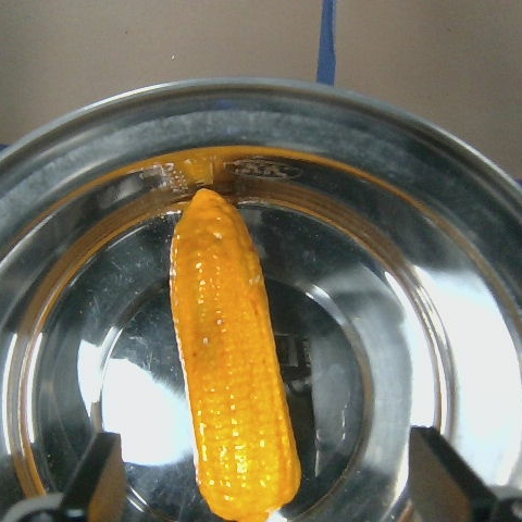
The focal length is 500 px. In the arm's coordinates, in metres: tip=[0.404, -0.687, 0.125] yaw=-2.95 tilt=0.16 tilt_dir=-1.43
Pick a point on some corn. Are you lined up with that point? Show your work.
Corn: pixel (246, 459)
Going straight down, the gripper lands at: (255, 414)
Offset right in the picture: about -0.003 m
Offset up in the picture: about -0.018 m
Picture right, in the arm's axes = (cos(yaw), sin(yaw)) = (cos(-2.95), sin(-2.95)) = (-0.982, -0.190)
Picture up, in the arm's axes = (-sin(yaw), cos(yaw)) = (0.190, -0.982)
Move = offset right * picture right + offset up * picture up = -0.003 * (-0.982, -0.190) + (-0.018) * (0.190, -0.982) = (0.000, 0.018) m
New position = tip + move = (0.404, -0.687) + (0.000, 0.018) = (0.404, -0.669) m
Length of the move = sqrt(0.000^2 + 0.018^2) = 0.018 m
Lined up (within 0.02 m)? 0.018 < 0.02, so yes
